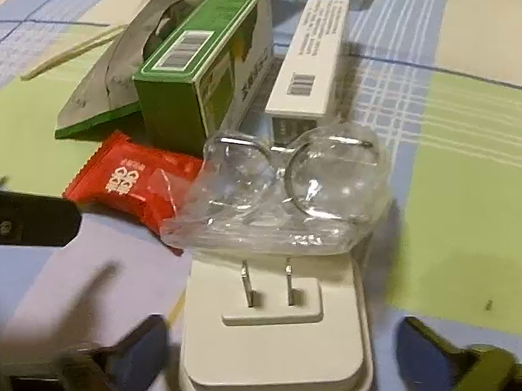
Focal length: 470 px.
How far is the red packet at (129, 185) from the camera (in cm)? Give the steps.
Real span ≈ 3.2 cm
Opposite edges: (119, 211), (146, 145)
Span in pixels = √((146 − 119)² + (211 − 145)²) = 71 px
Depth = focal length × real span / span in pixels = 470 × 3.2 / 71 = 21.2 cm
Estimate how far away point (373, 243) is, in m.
0.20
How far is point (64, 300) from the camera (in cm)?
18.2
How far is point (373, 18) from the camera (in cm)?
31.6
